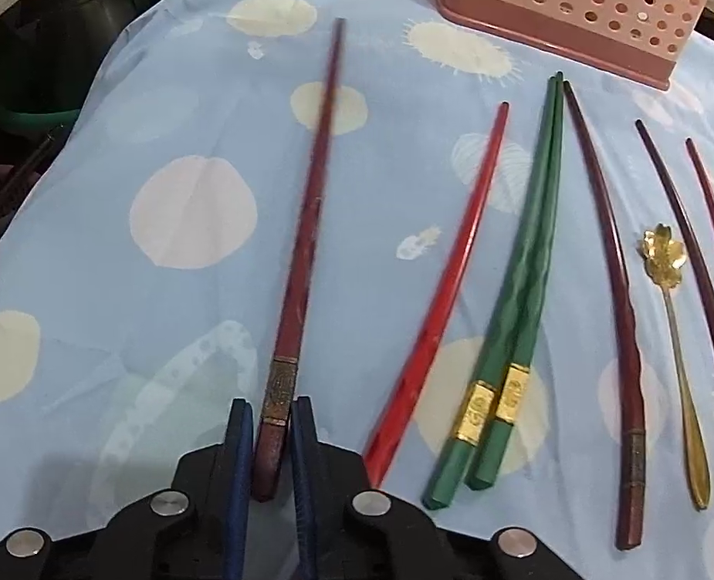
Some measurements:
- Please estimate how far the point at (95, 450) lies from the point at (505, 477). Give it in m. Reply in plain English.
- A straight line from the point at (95, 450) to the point at (505, 477) would be 0.118 m long.
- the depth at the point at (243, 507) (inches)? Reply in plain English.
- The camera sees the point at (243, 507) at a depth of 3.4 in.
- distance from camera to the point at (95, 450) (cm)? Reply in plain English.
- The point at (95, 450) appears at a camera distance of 11.0 cm.
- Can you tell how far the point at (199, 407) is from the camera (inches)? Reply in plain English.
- The point at (199, 407) has a depth from the camera of 4.8 in.
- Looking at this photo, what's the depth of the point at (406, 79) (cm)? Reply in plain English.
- The distance between the lens and the point at (406, 79) is 21.4 cm.
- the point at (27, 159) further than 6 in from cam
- Yes
